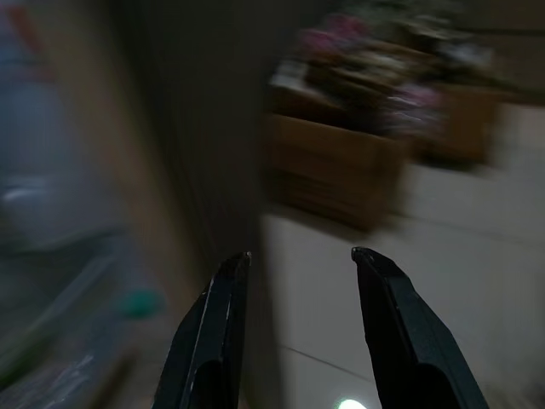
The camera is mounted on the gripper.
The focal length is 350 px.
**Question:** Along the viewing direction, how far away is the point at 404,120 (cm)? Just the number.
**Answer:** 91.4

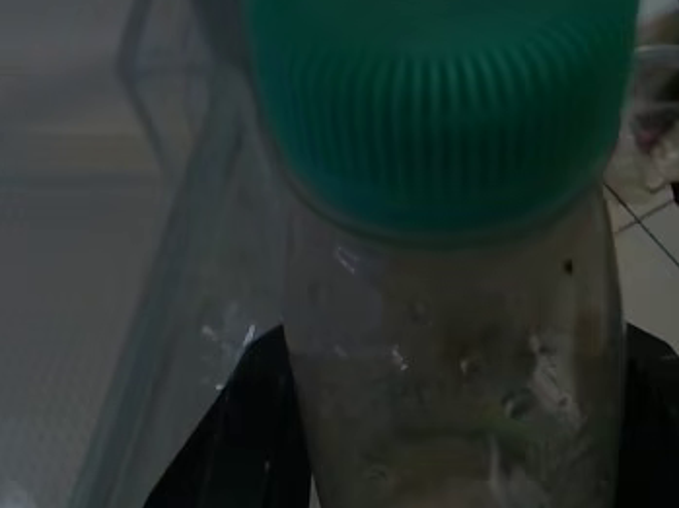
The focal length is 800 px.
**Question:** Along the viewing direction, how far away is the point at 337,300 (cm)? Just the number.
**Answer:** 7.6

